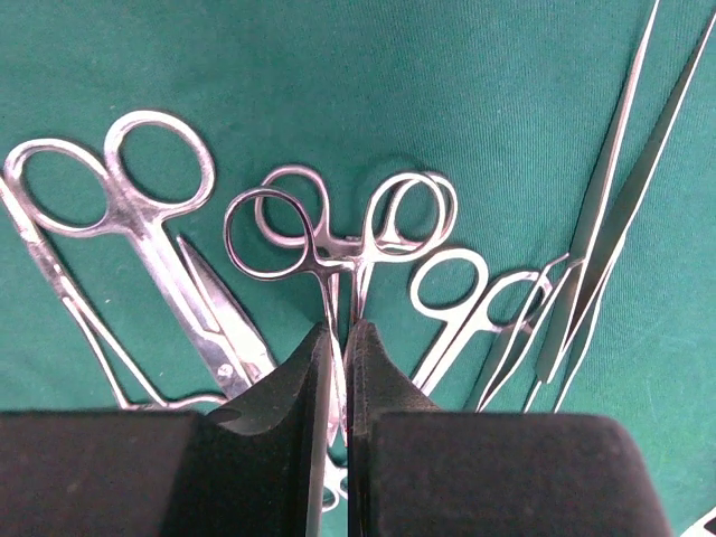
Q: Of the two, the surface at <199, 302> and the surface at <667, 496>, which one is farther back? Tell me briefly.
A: the surface at <667, 496>
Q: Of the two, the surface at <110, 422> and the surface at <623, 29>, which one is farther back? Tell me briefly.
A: the surface at <623, 29>
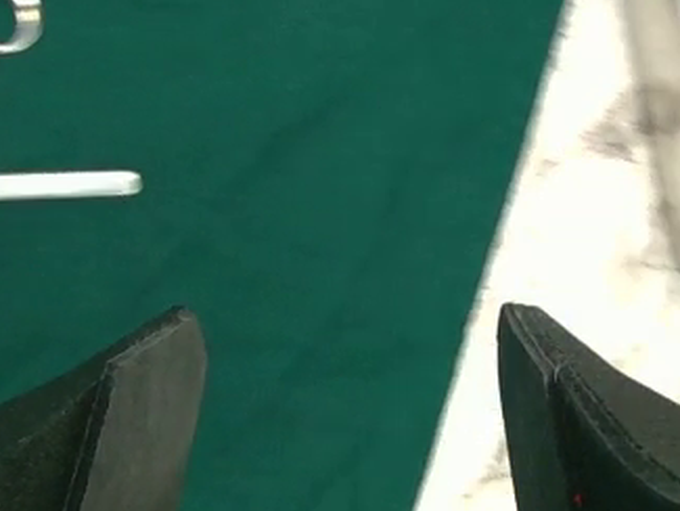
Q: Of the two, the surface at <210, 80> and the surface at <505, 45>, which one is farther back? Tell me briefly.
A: the surface at <505, 45>
